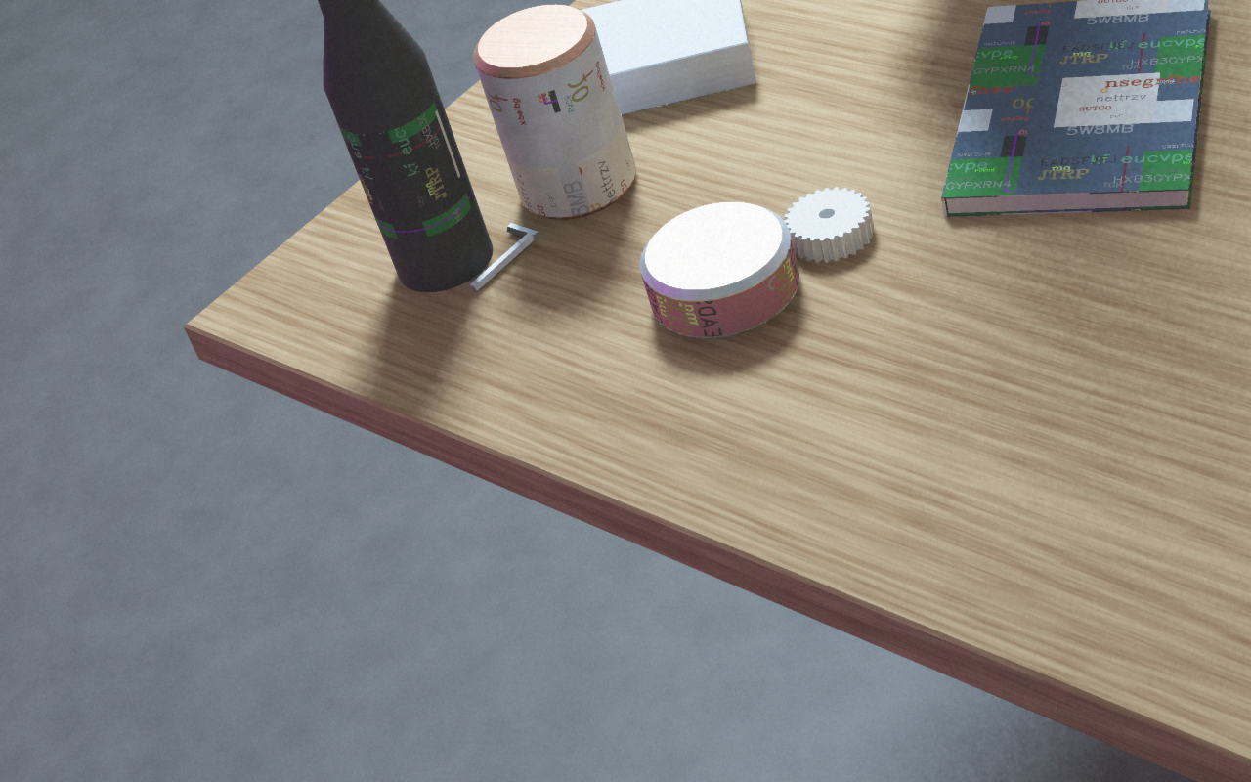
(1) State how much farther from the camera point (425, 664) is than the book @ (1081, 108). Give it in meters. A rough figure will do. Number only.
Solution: 0.8
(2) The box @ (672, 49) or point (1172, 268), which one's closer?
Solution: point (1172, 268)
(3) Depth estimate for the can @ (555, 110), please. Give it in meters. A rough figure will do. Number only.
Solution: 1.2
